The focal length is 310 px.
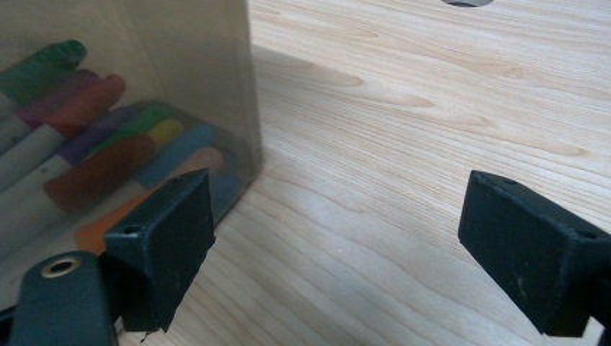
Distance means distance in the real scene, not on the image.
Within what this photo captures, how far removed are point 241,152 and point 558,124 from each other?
7.24 inches

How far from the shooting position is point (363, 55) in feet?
0.793

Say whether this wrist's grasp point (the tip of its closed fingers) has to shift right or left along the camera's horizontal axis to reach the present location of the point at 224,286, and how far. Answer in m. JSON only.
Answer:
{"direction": "left", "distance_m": 0.044}

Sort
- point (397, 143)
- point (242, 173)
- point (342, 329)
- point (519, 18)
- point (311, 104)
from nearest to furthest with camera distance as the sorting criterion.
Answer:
point (342, 329) → point (242, 173) → point (397, 143) → point (311, 104) → point (519, 18)

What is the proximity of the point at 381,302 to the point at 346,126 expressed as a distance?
105mm

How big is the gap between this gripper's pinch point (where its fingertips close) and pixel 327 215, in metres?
0.046

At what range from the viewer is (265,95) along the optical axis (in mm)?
218

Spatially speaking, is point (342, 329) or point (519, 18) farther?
point (519, 18)

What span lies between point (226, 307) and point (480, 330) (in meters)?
0.102

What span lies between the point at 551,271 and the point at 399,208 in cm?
9.1

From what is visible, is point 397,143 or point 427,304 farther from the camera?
point 397,143

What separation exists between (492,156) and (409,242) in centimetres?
7.4

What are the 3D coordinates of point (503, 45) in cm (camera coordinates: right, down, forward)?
(15.1, -9.7, 23.6)

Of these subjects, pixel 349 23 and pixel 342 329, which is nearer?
pixel 342 329

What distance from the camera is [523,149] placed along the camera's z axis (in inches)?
6.84

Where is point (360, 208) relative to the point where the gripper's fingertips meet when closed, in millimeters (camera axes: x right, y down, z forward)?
(19, 11, 45)

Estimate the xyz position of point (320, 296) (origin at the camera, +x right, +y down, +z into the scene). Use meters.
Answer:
(0.007, 0.052, 0.132)

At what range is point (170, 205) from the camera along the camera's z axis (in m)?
0.072

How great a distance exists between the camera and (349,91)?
0.705 ft

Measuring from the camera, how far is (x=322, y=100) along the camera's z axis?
0.693ft

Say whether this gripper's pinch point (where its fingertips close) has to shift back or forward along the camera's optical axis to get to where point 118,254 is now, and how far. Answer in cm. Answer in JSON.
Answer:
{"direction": "back", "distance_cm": 5.0}

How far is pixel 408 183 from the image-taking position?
0.540 feet

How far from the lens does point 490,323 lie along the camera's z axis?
122mm

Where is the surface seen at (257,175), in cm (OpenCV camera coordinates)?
(-2.6, 0.1, 17.4)

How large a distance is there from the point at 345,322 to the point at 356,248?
0.032m

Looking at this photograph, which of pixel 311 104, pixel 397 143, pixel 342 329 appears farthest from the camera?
pixel 311 104

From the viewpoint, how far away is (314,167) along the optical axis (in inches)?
6.92
